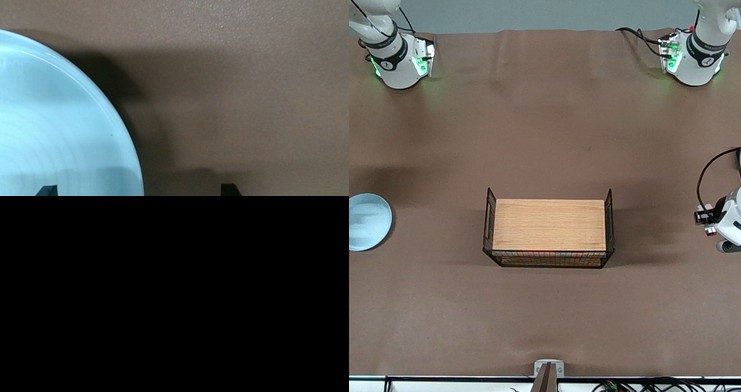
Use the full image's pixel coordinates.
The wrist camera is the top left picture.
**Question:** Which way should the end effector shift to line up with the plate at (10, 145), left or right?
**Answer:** left

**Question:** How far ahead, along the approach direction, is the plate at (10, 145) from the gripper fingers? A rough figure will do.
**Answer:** 1 centimeter

